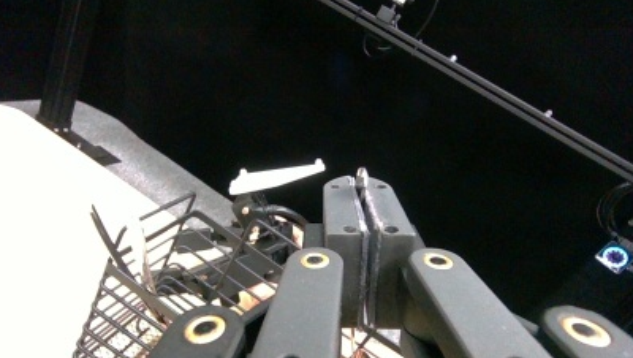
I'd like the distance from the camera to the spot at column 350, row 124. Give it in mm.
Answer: 1186 millimeters.
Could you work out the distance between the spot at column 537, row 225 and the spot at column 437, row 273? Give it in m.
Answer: 1.232 meters.
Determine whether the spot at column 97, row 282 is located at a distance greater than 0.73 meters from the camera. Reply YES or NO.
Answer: NO.
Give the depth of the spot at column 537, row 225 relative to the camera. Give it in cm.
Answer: 108.2 centimeters.
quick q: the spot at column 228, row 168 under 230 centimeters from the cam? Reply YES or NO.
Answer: YES.
